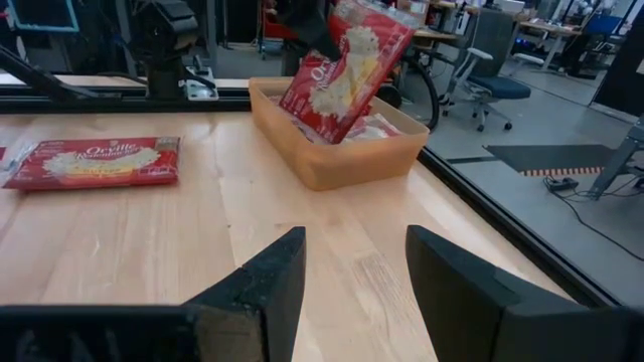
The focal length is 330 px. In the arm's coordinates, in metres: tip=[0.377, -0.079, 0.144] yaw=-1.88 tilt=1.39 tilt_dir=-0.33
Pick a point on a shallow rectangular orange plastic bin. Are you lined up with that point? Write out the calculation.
Shallow rectangular orange plastic bin: pixel (332, 166)
Going straight down, the gripper lands: below the picture
Offset right in the picture ≈ 0.011 m
Offset up in the picture ≈ 0.252 m
Picture right, in the arm's axes = (cos(yaw), sin(yaw)) = (cos(-1.88), sin(-1.88)) = (-0.304, -0.953)
Picture up, in the arm's axes = (-sin(yaw), cos(yaw)) = (0.953, -0.304)
Move = offset right × picture right + offset up × picture up = 0.011 × (-0.304, -0.953) + 0.252 × (0.953, -0.304) = (0.237, -0.087) m
New position = tip + move = (0.377, -0.079) + (0.237, -0.087) = (0.614, -0.166) m
Length of the move = √(0.237² + (-0.087)²) = 0.252 m
Lined up (within 0.02 m)? 0.252 ≥ 0.02, so no
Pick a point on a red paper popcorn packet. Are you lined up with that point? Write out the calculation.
Red paper popcorn packet: pixel (78, 164)
Going straight down, the gripper lands: below the picture
Offset right in the picture ≈ -0.272 m
Offset up in the picture ≈ 0.232 m
Picture right, in the arm's axes = (cos(yaw), sin(yaw)) = (cos(-1.88), sin(-1.88)) = (-0.304, -0.953)
Picture up, in the arm's axes = (-sin(yaw), cos(yaw)) = (0.953, -0.304)
Move = offset right × picture right + offset up × picture up = -0.272 × (-0.304, -0.953) + 0.232 × (0.953, -0.304) = (0.304, 0.189) m
New position = tip + move = (0.377, -0.079) + (0.304, 0.189) = (0.681, 0.110) m
Length of the move = √(0.304² + 0.189²) = 0.358 m
Lined up (within 0.02 m)? 0.358 ≥ 0.02, so no
